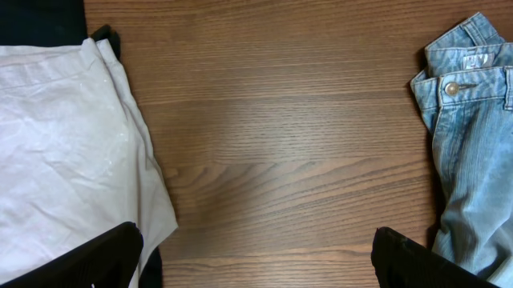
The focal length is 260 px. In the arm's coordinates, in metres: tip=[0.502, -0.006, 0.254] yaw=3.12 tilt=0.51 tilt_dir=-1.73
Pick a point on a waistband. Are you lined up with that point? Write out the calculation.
Waistband: pixel (50, 64)
Where the gripper would land: (242, 177)
Gap right in the picture ~ -0.239 m
Gap up in the picture ~ 0.142 m
Picture right, in the arm's axes = (cos(yaw), sin(yaw)) = (cos(3.12), sin(3.12)) = (-1.000, 0.022)
Picture up, in the arm's axes = (-sin(yaw), cos(yaw)) = (-0.022, -1.000)
Move = gap right * picture right + gap up * picture up = -0.239 * (-1.000, 0.022) + 0.142 * (-0.022, -1.000) = (0.236, -0.147) m
Goal = tip + move = (0.502, -0.006) + (0.236, -0.147) = (0.738, -0.153) m
Length of the move = sqrt(0.236**2 + (-0.147)**2) = 0.278 m
Lined up (within 0.02 m)? 0.278 >= 0.02, so no
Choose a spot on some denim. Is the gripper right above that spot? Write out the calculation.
Denim: pixel (467, 117)
Where the gripper would land: (242, 177)
Gap right in the picture ~ 0.291 m
Gap up in the picture ~ 0.081 m
Picture right, in the arm's axes = (cos(yaw), sin(yaw)) = (cos(3.12), sin(3.12)) = (-1.000, 0.022)
Picture up, in the arm's axes = (-sin(yaw), cos(yaw)) = (-0.022, -1.000)
Move = gap right * picture right + gap up * picture up = 0.291 * (-1.000, 0.022) + 0.081 * (-0.022, -1.000) = (-0.293, -0.075) m
Goal = tip + move = (0.502, -0.006) + (-0.293, -0.075) = (0.209, -0.081) m
Length of the move = sqrt((-0.293)**2 + (-0.075)**2) = 0.302 m
Lined up (within 0.02 m)? 0.302 >= 0.02, so no
